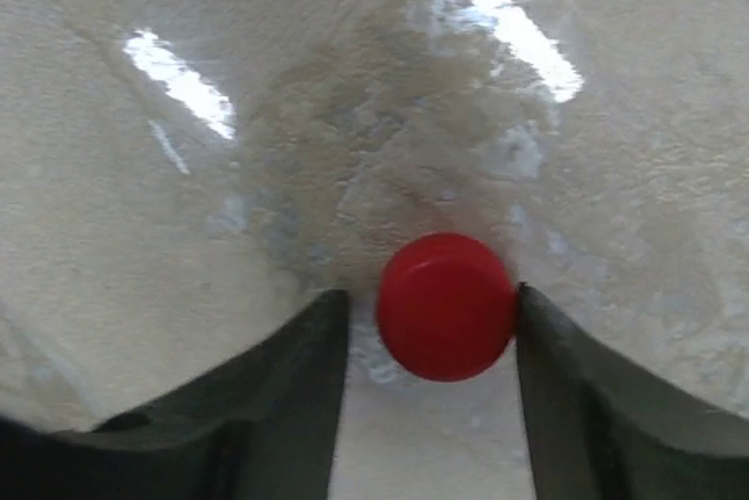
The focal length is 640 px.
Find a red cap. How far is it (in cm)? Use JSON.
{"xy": [446, 288], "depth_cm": 13.7}
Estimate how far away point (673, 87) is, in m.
0.140
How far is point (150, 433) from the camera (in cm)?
6.6
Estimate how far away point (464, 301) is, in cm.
13.8
